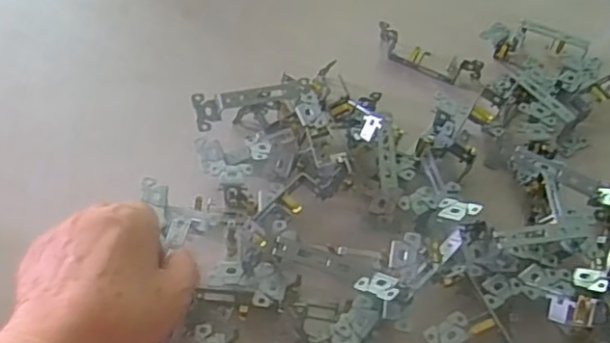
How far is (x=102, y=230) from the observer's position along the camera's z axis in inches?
13.24

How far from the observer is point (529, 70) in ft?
1.926

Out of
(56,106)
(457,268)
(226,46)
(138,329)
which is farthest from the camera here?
(226,46)

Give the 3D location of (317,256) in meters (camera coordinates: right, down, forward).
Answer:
(0.009, 0.062, 0.460)

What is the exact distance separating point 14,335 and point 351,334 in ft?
0.668

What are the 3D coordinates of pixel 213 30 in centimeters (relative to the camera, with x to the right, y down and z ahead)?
(-8.9, -13.7, 61.9)

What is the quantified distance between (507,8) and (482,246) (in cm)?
31.1

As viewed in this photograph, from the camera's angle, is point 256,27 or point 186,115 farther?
point 256,27

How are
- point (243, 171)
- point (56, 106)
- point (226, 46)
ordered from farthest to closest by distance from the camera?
point (226, 46), point (56, 106), point (243, 171)

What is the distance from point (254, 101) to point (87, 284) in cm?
25.3

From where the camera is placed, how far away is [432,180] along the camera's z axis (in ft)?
1.600

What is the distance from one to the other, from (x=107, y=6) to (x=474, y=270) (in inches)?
17.18

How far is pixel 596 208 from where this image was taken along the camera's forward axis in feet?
1.672

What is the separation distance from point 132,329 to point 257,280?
0.423 feet

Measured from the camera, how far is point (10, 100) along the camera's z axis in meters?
0.543

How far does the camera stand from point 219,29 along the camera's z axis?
0.620m

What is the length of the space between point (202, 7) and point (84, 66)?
0.138m

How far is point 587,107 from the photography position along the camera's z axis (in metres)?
0.559

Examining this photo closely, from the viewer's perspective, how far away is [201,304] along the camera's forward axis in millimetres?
422

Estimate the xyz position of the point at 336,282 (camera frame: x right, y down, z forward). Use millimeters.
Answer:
(22, 79, 450)

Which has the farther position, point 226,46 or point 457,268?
point 226,46

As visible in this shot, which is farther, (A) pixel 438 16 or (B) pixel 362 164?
(A) pixel 438 16

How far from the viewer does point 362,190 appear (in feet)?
1.644
